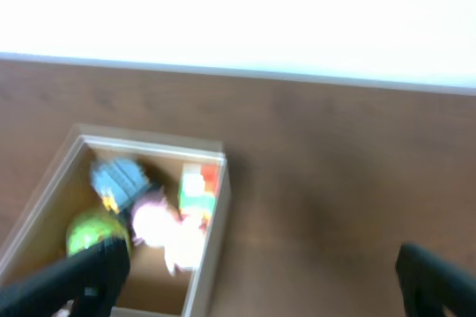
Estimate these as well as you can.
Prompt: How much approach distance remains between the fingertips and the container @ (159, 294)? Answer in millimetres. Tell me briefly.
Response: 171 millimetres in the pointing direction.

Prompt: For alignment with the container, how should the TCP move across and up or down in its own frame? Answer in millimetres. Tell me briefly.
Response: Shift 122 millimetres to the left and 222 millimetres down.

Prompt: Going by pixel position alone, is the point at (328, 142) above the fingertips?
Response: Yes.

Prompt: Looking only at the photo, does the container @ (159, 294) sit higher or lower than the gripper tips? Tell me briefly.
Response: The container @ (159, 294) is lower in the photo.

